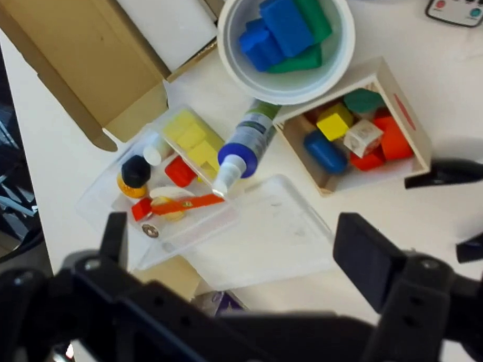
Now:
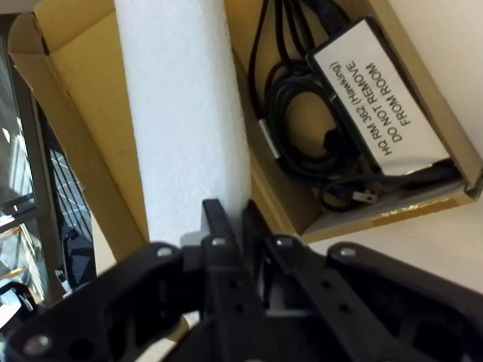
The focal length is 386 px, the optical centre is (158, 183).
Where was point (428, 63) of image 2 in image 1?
out of view
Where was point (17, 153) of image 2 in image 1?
out of view
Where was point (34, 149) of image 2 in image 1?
out of view
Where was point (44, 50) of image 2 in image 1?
out of view
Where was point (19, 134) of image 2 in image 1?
out of view
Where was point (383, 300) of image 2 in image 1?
on the gripper
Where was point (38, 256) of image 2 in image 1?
out of view
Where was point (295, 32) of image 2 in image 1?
out of view
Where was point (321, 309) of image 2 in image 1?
on the gripper
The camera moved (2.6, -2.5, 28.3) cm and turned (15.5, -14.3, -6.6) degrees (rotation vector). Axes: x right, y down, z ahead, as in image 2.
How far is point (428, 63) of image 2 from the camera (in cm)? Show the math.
In image 1: out of view, so can't triangulate
Depth ~ 25.1 cm
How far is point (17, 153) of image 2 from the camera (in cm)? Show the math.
In image 1: out of view, so can't triangulate
Depth ~ 290.9 cm
